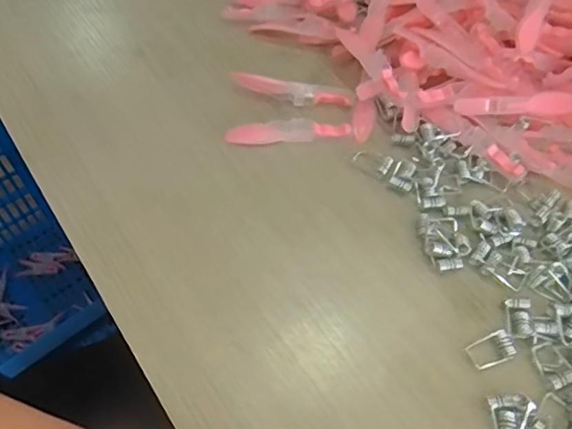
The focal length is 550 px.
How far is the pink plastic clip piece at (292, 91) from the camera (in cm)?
36.7
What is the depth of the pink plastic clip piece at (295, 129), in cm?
34.7
